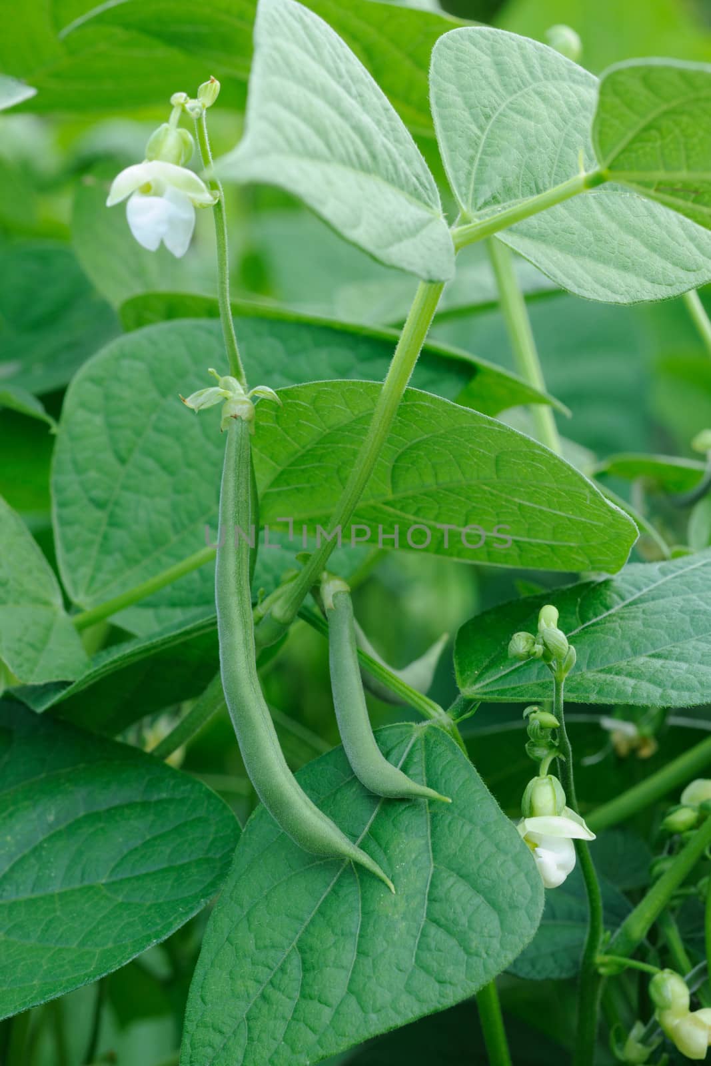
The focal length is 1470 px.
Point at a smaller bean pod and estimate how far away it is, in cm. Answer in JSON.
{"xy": [357, 705], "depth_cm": 29.8}
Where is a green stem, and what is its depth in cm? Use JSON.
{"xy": [366, 451], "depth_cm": 30.1}
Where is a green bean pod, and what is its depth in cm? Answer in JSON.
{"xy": [247, 677], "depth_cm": 28.3}
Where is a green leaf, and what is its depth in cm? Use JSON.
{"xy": [341, 352], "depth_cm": 37.9}
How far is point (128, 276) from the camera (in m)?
0.480
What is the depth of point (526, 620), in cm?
34.4
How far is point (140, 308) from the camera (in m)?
0.410
